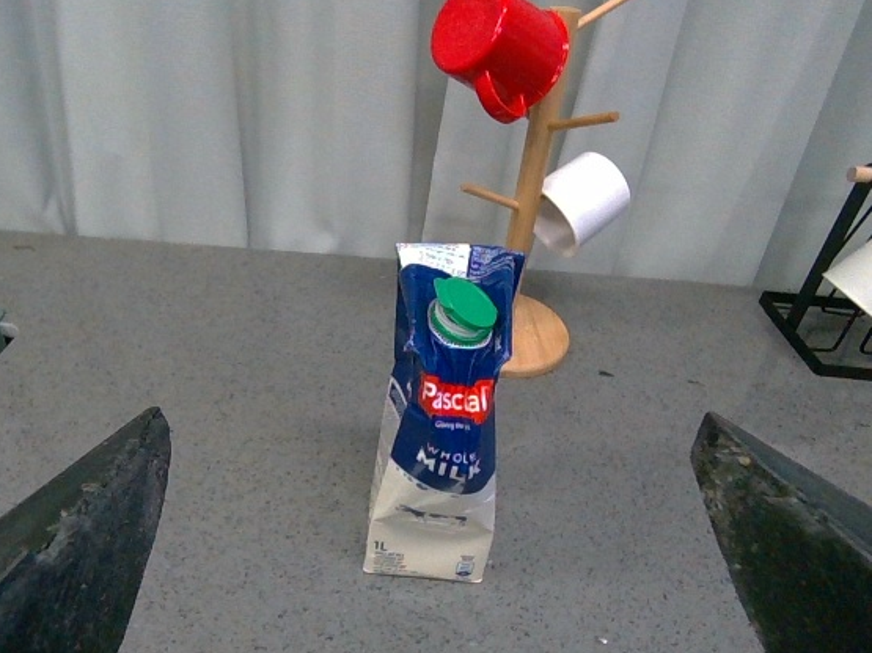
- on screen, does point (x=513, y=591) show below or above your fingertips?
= below
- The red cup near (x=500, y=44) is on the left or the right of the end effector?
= right
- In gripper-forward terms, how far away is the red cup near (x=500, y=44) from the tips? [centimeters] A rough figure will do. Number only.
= 36
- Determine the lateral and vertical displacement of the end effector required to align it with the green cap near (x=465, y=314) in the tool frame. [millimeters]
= 36 to the right, then 74 down
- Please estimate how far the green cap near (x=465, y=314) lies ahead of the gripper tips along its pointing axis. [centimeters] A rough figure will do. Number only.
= 17
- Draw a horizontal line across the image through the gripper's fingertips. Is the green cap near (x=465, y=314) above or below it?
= above
